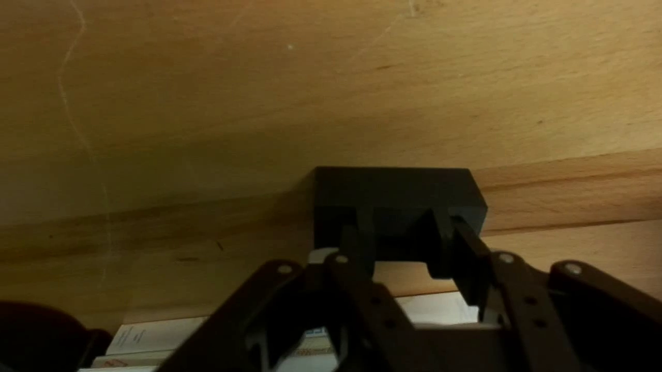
The direct distance between point (53, 81) and the table located at (207, 103) works out to six centimetres.
The image puts point (11, 319) at a depth of twenty-eight centimetres.
Seen from the camera, point (15, 98) lies at a depth of seventeen centimetres.
The direct distance between point (16, 281) and point (536, 220) works out to thirty-three centimetres.
The distance from the camera to the table located at (207, 103) is seventeen centimetres.
Taking depth into account, point (15, 98) and point (614, 36) are twenty-five centimetres apart.
The distance from the camera to point (53, 81) is sixteen centimetres.
